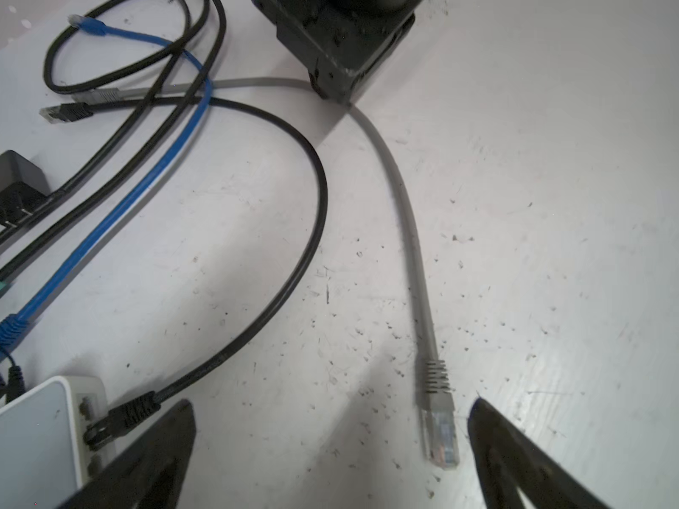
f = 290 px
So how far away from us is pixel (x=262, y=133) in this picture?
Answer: About 23.2 centimeters.
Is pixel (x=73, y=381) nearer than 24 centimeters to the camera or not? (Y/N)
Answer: Y
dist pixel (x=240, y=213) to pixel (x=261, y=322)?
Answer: Close to 7.8 centimeters.
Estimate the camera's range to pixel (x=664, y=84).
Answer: That's 21.1 centimeters.
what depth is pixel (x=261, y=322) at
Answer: The camera is 17.1 centimeters from pixel (x=261, y=322).
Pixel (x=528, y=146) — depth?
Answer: Looks like 20.3 centimeters.
